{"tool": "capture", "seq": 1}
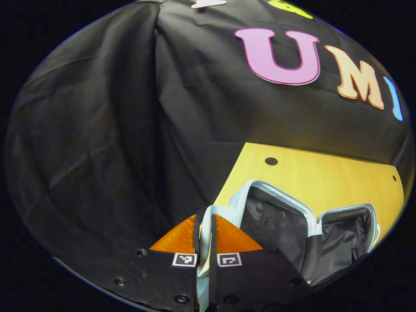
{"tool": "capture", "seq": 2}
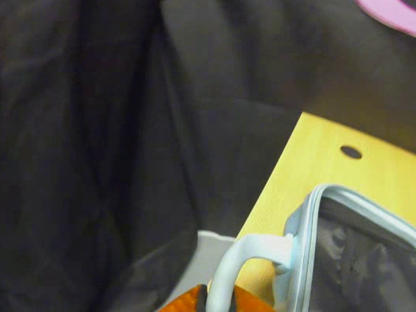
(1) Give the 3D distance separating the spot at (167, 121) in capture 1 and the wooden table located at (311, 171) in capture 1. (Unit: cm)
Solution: 70.2 centimetres
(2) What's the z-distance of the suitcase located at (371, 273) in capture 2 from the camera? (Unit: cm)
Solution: 22.1 centimetres
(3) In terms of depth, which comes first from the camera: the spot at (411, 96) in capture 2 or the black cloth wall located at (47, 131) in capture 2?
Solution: the black cloth wall located at (47, 131) in capture 2
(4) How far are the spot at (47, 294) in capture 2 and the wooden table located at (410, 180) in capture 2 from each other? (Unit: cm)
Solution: 88.6 centimetres
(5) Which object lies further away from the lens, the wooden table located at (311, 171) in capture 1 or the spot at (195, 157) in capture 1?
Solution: the spot at (195, 157) in capture 1
